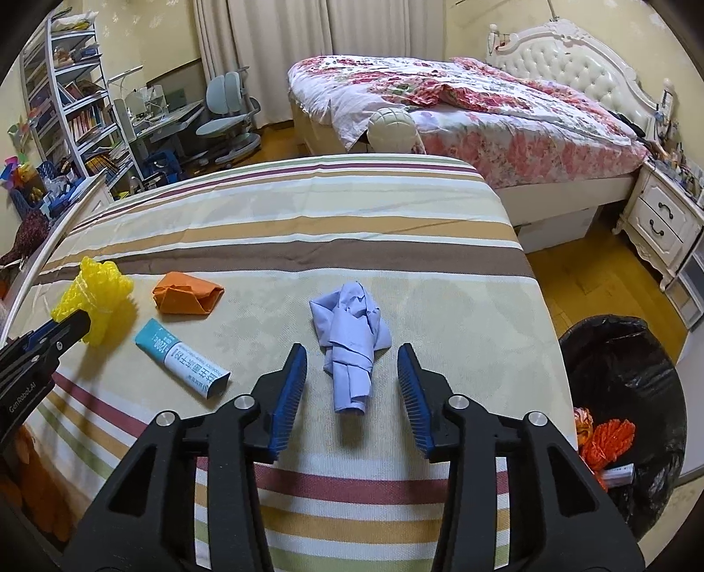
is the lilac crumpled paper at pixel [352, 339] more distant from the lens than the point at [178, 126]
no
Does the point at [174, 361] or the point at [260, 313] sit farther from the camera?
Probably the point at [260, 313].
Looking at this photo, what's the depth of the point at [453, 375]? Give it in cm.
Approximately 12.6 centimeters.
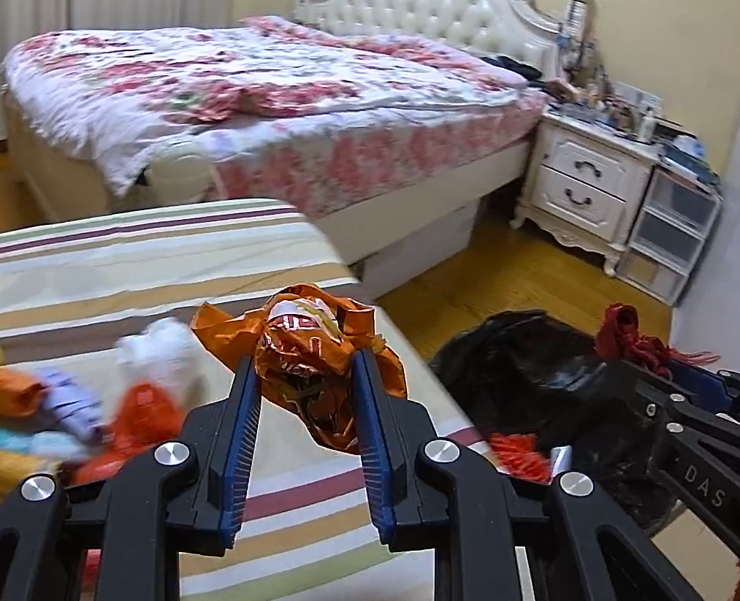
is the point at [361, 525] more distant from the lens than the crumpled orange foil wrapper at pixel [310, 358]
yes
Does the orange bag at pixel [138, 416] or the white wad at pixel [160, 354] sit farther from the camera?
Probably the white wad.
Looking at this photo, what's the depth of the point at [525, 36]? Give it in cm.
Approximately 184.3 centimeters.
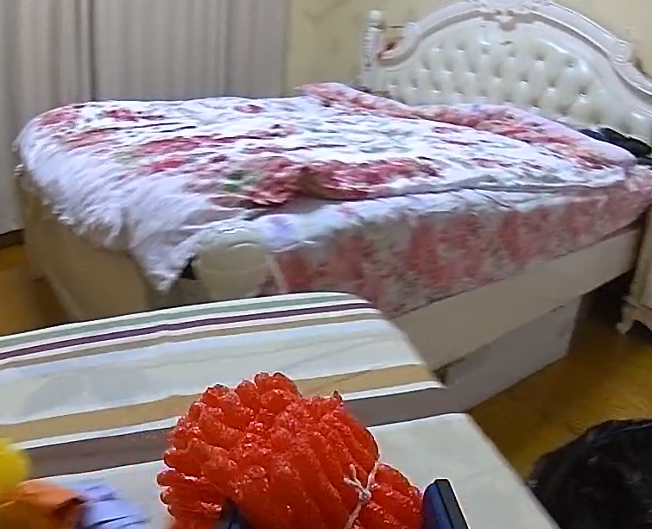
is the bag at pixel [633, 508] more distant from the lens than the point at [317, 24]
no
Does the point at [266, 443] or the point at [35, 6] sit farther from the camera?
Probably the point at [35, 6].
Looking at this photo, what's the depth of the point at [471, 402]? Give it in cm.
Approximately 131.6 centimeters.
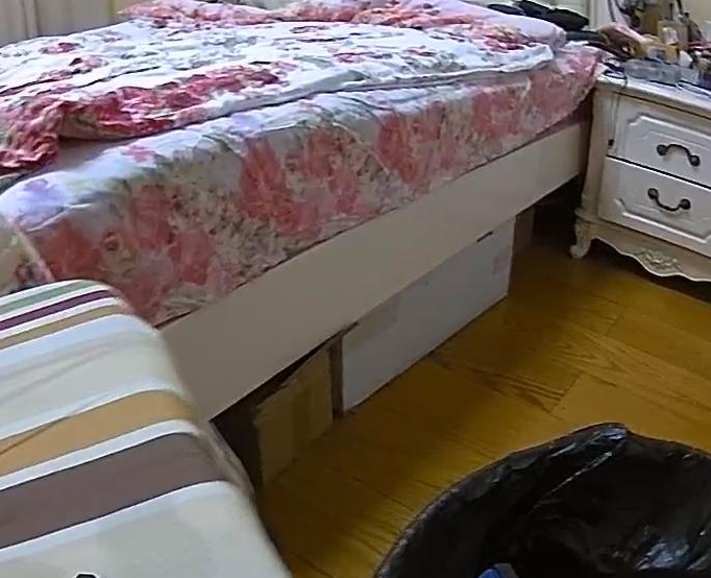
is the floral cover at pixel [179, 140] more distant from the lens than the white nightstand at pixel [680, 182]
no
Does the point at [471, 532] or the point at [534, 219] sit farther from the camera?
Probably the point at [534, 219].
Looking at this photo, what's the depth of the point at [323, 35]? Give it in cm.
Approximately 139.9 centimeters.
